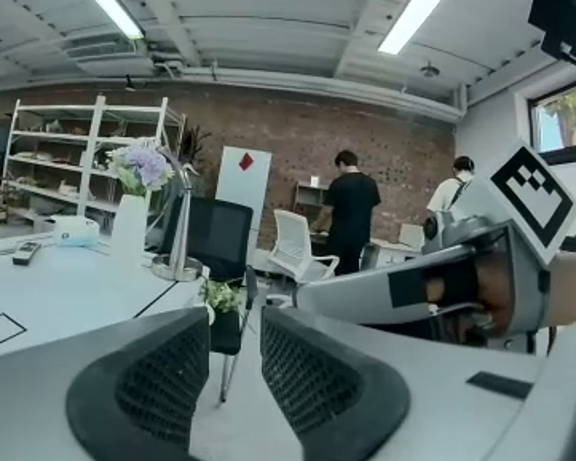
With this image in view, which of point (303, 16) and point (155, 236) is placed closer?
point (303, 16)

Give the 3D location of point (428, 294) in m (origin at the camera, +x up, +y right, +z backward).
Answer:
(-0.037, 0.079, -0.134)

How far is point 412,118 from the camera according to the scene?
10.157 feet

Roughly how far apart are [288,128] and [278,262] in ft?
5.846

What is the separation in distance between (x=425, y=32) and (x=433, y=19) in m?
0.208

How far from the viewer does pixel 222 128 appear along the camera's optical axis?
2.891 meters

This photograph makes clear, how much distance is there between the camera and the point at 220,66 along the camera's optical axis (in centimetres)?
291.9

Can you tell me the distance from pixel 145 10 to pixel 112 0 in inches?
28.30

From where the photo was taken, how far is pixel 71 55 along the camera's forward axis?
1.877m

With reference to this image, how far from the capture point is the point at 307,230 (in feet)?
6.288

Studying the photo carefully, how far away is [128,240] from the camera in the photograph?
17.15 inches

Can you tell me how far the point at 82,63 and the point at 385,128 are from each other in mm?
4383

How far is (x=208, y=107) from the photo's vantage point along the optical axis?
283.2cm

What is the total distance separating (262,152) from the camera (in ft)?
7.886

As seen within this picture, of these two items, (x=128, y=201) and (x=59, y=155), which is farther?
(x=59, y=155)

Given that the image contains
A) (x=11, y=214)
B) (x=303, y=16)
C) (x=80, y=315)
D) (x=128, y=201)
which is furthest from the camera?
(x=11, y=214)

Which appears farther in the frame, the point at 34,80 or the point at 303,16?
the point at 34,80

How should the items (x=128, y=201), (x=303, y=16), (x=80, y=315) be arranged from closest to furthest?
(x=80, y=315) → (x=128, y=201) → (x=303, y=16)

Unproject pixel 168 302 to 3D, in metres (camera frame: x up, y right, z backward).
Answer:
(-0.165, -0.252, -0.482)

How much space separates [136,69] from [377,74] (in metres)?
3.313

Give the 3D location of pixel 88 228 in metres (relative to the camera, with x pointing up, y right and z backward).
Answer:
(-0.017, -0.611, -0.594)

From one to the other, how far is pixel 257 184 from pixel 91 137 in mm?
2155

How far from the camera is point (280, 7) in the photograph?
1.724m
